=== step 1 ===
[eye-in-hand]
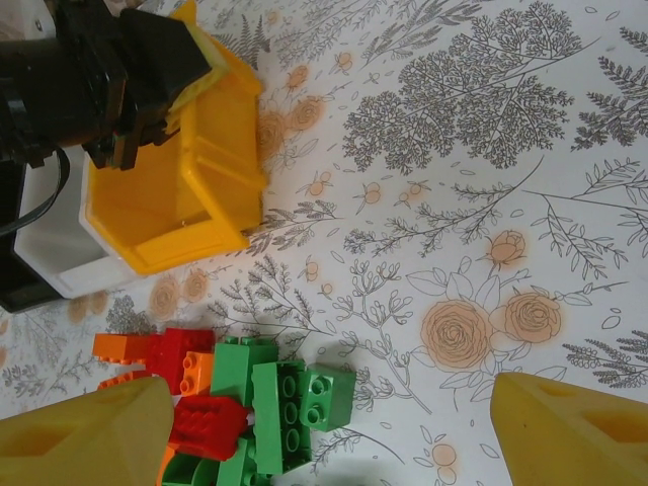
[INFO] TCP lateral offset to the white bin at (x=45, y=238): Left: 25.9cm.
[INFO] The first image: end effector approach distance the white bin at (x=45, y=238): 26.2cm.
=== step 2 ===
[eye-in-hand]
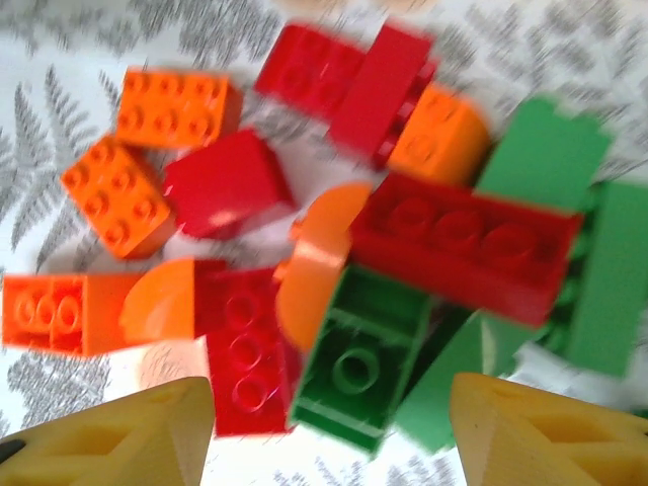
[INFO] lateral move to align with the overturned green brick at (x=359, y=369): Right: 1.0cm.
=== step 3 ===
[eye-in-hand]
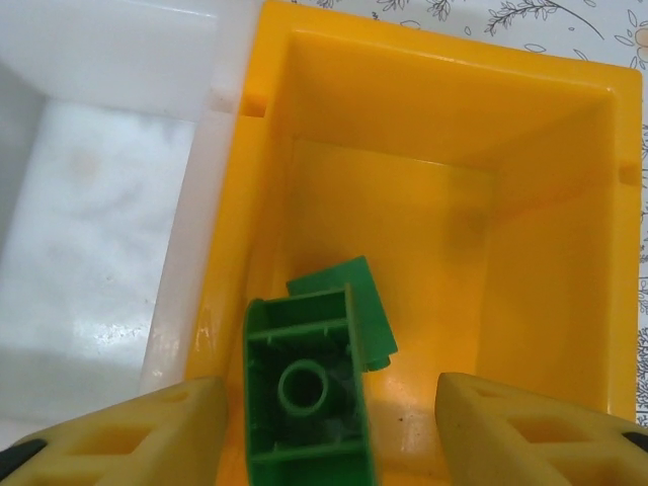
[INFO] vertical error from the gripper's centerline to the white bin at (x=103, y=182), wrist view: Up: 1.9cm.
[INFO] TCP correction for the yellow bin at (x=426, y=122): Right: 3.9cm and up: 4.9cm.
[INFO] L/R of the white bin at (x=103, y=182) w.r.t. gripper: Left.
